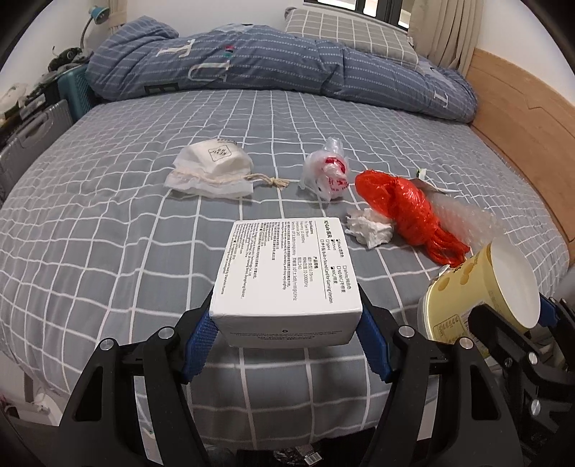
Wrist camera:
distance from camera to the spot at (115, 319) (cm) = 14.3
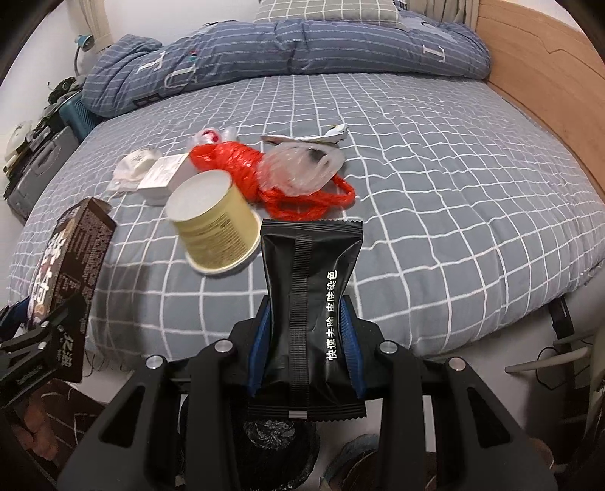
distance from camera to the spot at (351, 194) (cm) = 25.3
